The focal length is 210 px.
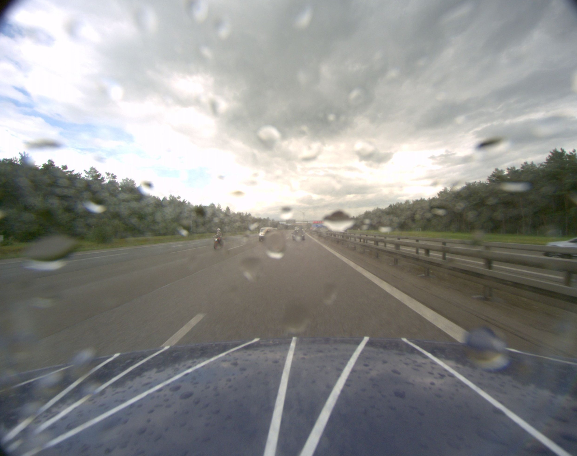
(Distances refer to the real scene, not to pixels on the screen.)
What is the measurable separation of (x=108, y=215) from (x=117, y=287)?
3987 centimetres

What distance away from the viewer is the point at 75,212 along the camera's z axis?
32.6 metres

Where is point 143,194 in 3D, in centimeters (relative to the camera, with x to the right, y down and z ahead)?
(-4137, -958, 6228)

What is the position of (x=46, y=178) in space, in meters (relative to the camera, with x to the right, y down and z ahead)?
(-36.52, -7.46, 33.45)

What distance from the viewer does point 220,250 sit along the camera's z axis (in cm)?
1759

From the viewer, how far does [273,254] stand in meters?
13.8

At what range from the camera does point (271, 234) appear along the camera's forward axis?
28.2 metres

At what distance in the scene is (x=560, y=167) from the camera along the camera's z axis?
117ft

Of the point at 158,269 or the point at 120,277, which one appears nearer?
the point at 120,277

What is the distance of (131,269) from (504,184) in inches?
2596

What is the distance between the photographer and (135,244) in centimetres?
2774

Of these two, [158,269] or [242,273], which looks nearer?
[242,273]

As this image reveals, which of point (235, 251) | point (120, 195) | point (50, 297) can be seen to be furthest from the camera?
point (120, 195)

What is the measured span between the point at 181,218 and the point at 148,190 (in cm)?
1055

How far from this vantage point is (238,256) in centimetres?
1332

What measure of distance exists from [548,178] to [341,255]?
52123 millimetres

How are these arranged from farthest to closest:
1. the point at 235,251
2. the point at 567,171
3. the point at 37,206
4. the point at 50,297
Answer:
the point at 567,171, the point at 37,206, the point at 235,251, the point at 50,297

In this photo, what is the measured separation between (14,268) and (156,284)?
34.6ft

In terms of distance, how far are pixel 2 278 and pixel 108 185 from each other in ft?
177

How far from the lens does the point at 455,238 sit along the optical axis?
39.5 m

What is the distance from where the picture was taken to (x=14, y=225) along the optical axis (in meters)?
27.3

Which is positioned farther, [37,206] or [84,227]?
[84,227]

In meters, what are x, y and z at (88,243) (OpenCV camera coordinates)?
(-24.55, 1.98, 26.90)
